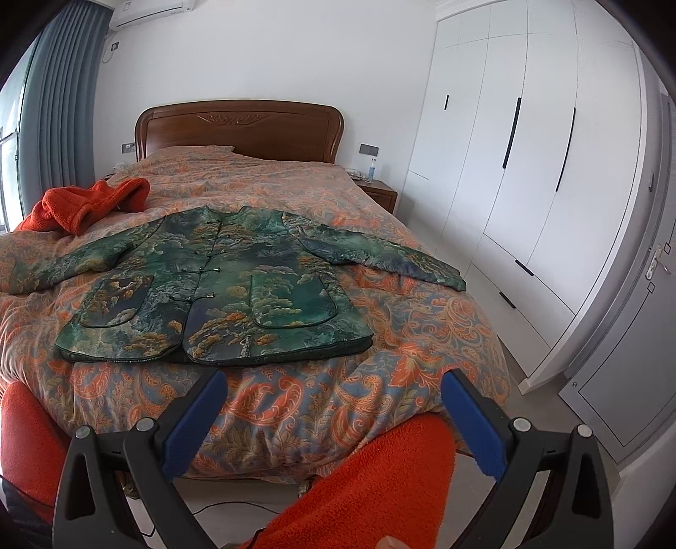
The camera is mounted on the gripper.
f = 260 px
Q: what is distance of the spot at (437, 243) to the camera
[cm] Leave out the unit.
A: 195.0
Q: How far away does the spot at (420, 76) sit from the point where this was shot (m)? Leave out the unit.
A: 1.770
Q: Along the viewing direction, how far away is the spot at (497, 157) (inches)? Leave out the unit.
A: 49.0
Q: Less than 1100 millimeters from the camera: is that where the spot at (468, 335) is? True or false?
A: true
